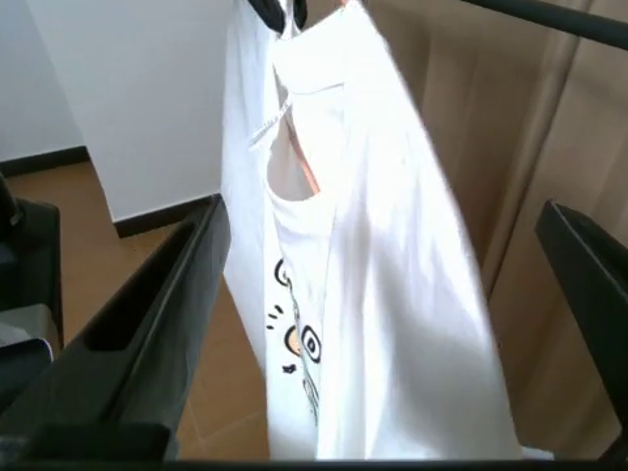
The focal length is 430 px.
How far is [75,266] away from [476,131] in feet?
5.551

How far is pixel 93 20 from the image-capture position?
153.1 cm

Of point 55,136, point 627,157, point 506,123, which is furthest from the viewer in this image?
point 55,136

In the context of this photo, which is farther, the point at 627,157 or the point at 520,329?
the point at 520,329

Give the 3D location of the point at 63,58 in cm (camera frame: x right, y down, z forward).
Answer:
(-87.1, -62.1, 155.6)

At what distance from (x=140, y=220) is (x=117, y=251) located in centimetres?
17.3

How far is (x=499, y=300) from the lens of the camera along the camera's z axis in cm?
105.3

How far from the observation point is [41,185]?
236.9 centimetres

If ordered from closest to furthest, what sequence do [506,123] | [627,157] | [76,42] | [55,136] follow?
[627,157]
[506,123]
[76,42]
[55,136]

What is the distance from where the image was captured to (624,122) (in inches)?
26.12

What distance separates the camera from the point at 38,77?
2.136m

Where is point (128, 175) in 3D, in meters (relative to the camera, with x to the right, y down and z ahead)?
(-0.790, -0.257, 1.898)

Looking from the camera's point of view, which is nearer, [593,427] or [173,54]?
[593,427]

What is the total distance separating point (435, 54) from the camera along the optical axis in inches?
39.60

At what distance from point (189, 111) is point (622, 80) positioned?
5.289 feet

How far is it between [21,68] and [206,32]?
3.316 ft

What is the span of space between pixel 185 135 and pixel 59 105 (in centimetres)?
80.7

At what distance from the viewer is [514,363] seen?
3.662 feet

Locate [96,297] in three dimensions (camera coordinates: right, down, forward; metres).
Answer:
(-0.839, 0.242, 1.721)

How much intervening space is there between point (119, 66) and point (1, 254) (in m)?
1.364

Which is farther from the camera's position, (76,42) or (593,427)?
(76,42)

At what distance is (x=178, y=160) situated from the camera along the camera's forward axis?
1.958 metres

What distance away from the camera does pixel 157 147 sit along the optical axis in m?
1.882
